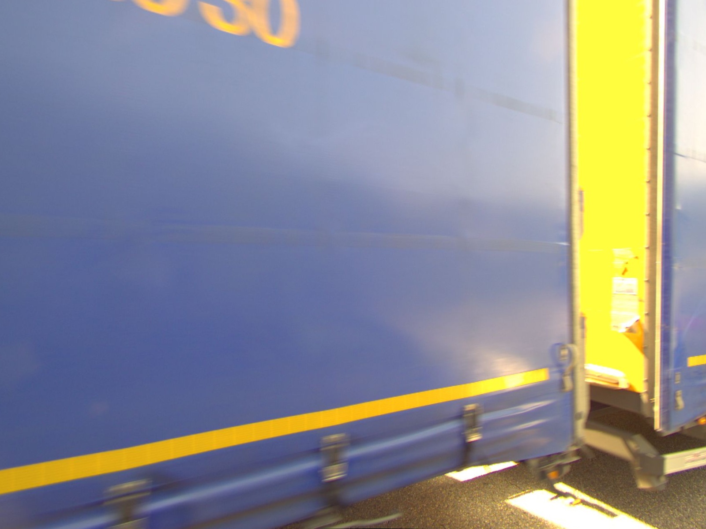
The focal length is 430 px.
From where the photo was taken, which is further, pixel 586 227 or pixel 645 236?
pixel 645 236

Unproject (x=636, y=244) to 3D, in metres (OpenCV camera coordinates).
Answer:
(2.07, -0.13, 2.82)

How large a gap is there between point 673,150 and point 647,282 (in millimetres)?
843

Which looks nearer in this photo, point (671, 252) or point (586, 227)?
point (586, 227)

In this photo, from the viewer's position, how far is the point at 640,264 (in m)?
2.81

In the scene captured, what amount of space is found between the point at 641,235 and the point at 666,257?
215 millimetres

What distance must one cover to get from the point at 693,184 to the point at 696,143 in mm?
241

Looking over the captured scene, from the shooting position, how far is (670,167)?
264 cm

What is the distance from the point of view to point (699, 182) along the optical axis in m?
2.42

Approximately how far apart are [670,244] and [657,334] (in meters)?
0.58

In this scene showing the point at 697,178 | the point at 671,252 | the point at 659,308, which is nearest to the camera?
the point at 697,178

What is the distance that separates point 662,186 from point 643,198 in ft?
0.48

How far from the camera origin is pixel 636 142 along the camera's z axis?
2.86 meters

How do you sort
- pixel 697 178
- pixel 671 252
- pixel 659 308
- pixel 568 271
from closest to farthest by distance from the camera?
pixel 568 271, pixel 697 178, pixel 671 252, pixel 659 308

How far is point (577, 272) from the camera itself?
2.03m

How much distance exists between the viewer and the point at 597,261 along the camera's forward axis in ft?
6.82

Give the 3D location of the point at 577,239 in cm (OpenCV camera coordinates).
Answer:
(117, -12, 201)

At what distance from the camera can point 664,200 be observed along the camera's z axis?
105 inches

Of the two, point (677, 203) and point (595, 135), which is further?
point (677, 203)

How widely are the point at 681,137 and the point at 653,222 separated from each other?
21.3 inches

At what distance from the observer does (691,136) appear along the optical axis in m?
2.50

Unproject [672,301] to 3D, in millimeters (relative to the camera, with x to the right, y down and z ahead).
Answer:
(2179, 229, 2627)

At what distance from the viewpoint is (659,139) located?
271 cm
